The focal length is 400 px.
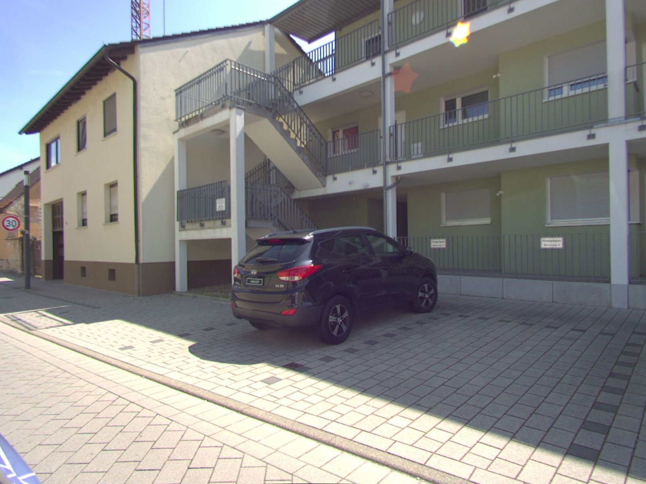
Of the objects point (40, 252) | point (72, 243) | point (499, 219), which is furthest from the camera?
point (40, 252)

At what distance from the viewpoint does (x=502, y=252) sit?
11.4 metres

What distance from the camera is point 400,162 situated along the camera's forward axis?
1090 cm

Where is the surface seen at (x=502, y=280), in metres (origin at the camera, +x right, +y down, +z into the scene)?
(4.03, 0.83, 9.17)

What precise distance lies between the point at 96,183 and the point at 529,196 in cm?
1376

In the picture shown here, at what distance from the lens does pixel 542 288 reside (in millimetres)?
8627

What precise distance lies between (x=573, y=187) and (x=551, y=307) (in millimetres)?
3395

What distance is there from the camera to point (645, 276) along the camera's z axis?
7.85 meters

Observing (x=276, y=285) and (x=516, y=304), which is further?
(x=516, y=304)

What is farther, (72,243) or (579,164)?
(72,243)

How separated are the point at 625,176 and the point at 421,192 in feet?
19.6

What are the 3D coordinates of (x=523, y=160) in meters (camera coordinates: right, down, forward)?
(4.88, -1.93, 9.94)

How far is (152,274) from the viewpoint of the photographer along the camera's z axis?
11878mm

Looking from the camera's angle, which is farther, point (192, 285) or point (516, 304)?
point (192, 285)

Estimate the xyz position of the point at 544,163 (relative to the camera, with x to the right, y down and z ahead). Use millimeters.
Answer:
(5413, -1875, 10004)

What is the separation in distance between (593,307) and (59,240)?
866 inches

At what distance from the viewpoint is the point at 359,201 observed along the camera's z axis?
581 inches

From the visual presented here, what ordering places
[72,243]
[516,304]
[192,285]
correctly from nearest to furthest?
1. [516,304]
2. [192,285]
3. [72,243]

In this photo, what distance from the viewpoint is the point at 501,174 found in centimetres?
1143

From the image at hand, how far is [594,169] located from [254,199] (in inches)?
321

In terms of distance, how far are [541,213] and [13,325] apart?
468 inches

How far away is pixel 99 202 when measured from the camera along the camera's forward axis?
1391cm

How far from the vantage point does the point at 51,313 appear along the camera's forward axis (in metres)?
8.85
